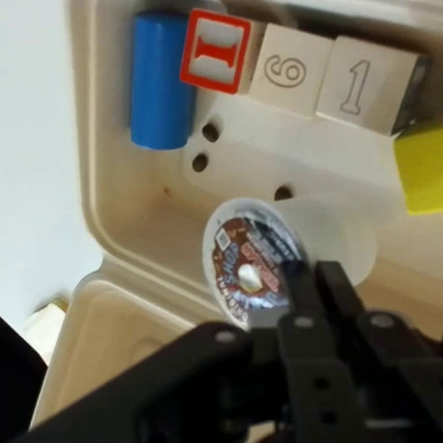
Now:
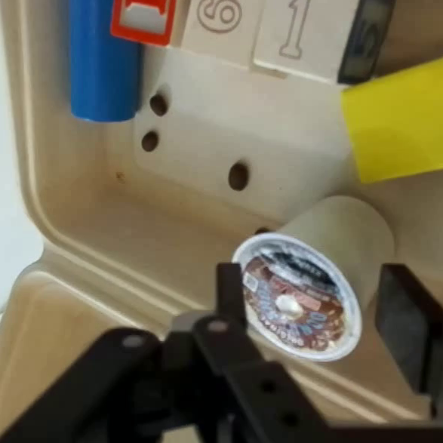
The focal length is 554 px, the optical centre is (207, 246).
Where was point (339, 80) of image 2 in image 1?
[392, 133]
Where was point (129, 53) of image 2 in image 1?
[186, 89]
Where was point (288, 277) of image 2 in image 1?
hidden
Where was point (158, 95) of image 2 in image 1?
[210, 124]
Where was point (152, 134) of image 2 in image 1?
[202, 157]
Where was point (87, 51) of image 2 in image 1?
[150, 88]
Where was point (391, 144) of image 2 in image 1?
[435, 186]
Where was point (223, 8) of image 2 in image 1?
[288, 67]
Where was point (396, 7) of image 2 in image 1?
[433, 65]
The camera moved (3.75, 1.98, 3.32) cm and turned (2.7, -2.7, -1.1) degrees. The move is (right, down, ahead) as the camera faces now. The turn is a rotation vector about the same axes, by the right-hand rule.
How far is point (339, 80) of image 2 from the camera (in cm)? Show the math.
In image 1: (392, 133)
Lens distortion: small
Corrected for the turn = (392, 133) rotated by (-2.7, 2.7, 1.1) degrees = (422, 162)
Shift in x = 422 - 339 = 83 px
Pixels from centre = 422 - 207 = 215 px
Depth = (focal length · move right - pixels from centre · move ahead) / shift = (554 · 3.75 - 215 · 3.32) / 83 = (2077.5 - 713.8) / 83 = 1363.7 / 83 = 16.4 cm
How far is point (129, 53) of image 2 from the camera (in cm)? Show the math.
In image 1: (186, 89)
Lens distortion: small
Corrected for the turn = (186, 89) rotated by (-2.7, 2.7, 1.1) degrees = (215, 117)
Shift in x = 215 - 129 = 86 px
Pixels from centre = 215 - 207 = 8 px
Depth = (focal length · move right - pixels from centre · move ahead) / shift = (554 · 3.75 - 8 · 3.32) / 86 = (2077.5 - 26.56) / 86 = 2050.94 / 86 = 23.8 cm
